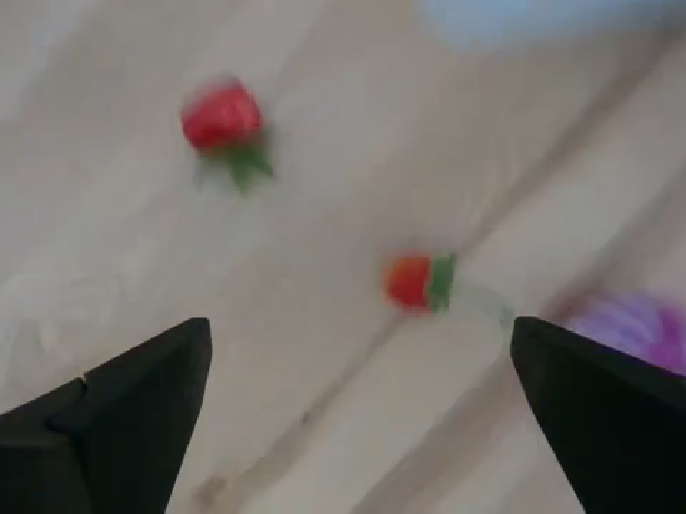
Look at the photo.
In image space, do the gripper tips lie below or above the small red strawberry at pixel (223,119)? Below
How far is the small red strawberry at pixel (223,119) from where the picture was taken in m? Approximately 0.177 m
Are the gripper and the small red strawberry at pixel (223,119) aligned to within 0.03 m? No
